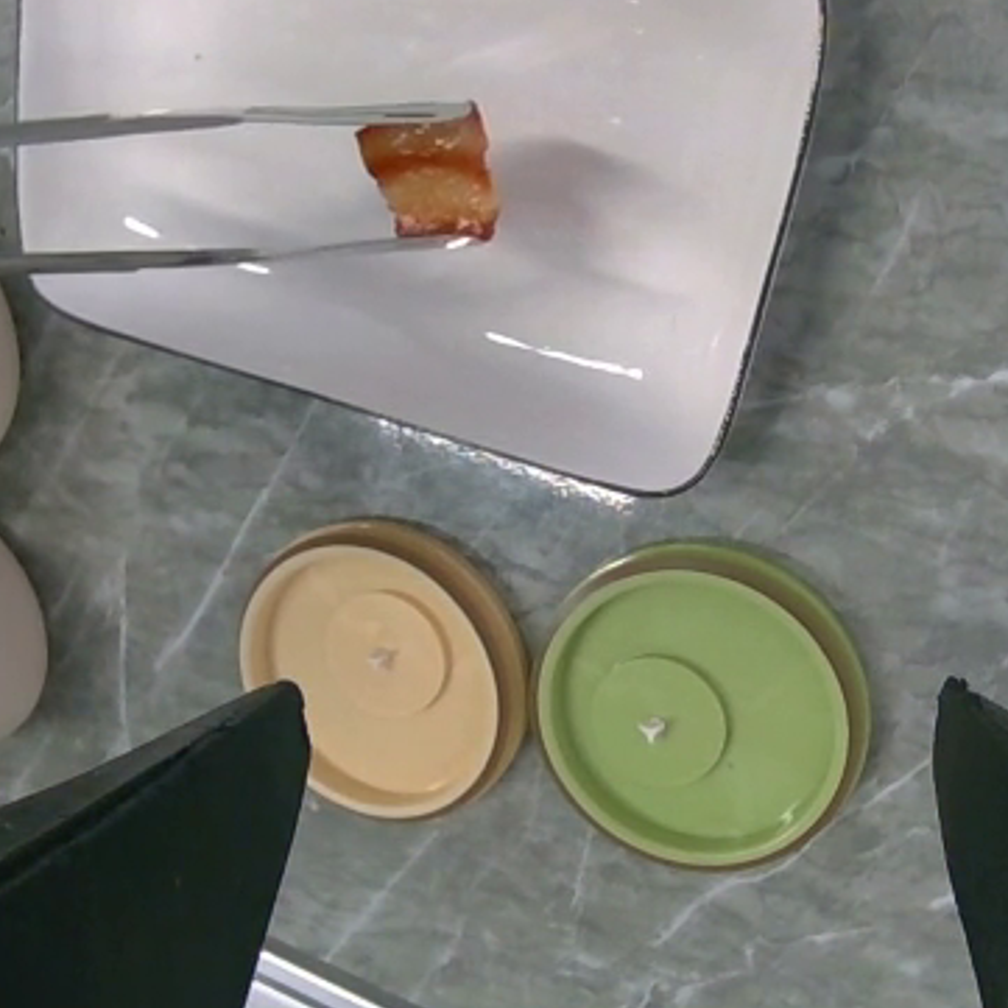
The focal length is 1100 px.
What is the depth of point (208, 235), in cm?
35.9
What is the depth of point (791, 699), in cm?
35.3
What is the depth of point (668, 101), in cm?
30.7
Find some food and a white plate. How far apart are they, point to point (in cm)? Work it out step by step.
Food: at (428, 168), depth ≈ 30.1 cm
White plate: at (635, 48), depth ≈ 30.6 cm
Gap across the image ≈ 6.7 cm
Depth gap = 30.6 − 30.1 = 0.5 cm
Distance = √(gap across the image² + depth gap²) = √(6.7² + 0.5²) = 6.7 cm
